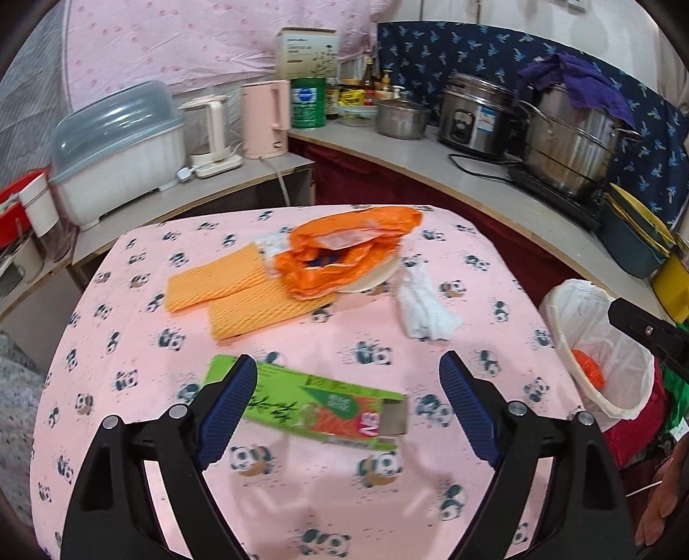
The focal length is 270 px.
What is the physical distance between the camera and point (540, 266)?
0.43 m

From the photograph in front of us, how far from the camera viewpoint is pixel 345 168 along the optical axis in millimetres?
753

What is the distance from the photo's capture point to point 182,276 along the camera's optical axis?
30.1 cm

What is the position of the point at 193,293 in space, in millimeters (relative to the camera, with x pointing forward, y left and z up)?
(278, 176, -16)

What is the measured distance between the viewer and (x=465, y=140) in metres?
0.67

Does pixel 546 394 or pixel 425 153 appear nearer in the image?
pixel 546 394

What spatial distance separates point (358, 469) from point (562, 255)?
1.520 feet

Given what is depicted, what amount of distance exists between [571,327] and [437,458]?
1.331 ft

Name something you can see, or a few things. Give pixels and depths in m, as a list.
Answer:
- tabletop (302, 500): 0.150 m
- crumpled tissue (424, 303): 0.273 m
- orange bag (346, 255): 0.262 m
- green carton (311, 404): 0.193 m

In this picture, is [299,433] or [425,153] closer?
[299,433]

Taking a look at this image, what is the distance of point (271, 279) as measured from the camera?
0.31m

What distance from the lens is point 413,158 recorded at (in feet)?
1.99

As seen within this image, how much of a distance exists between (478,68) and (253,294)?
3.604 feet

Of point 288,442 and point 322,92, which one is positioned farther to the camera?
point 322,92

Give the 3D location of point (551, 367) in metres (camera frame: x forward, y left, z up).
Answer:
(0.228, -0.238, -0.100)

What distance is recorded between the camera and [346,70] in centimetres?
98.9

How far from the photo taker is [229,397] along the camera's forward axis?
85mm

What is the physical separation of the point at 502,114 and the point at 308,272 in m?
0.78
